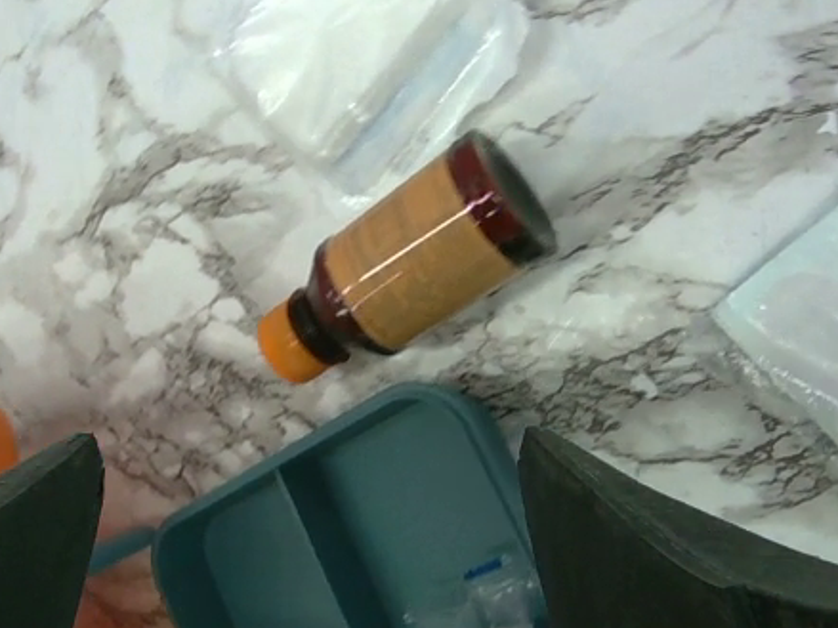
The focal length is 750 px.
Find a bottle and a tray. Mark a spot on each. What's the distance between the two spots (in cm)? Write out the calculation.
Bottle: pixel (409, 260), depth ≈ 22.0 cm
Tray: pixel (335, 596), depth ≈ 26.2 cm
Gap in the image plane ≈ 11.5 cm
Depth gap = 26.2 − 22.0 = 4.2 cm
Total distance = √(gap in the image plane² + depth gap²) = √(11.5² + 4.2²) = 12.2 cm
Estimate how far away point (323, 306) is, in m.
0.238
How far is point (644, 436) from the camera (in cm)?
23.0
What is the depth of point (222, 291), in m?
0.313
